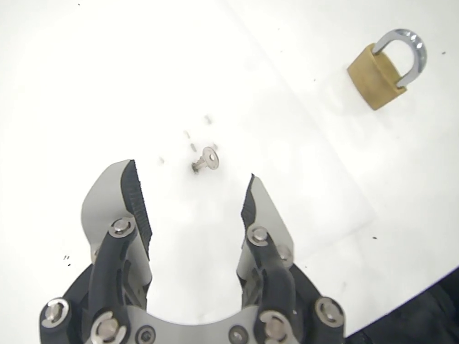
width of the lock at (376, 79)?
about 1.6in

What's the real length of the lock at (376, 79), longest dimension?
about 2.3in

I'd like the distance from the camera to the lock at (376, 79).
about 6.5in

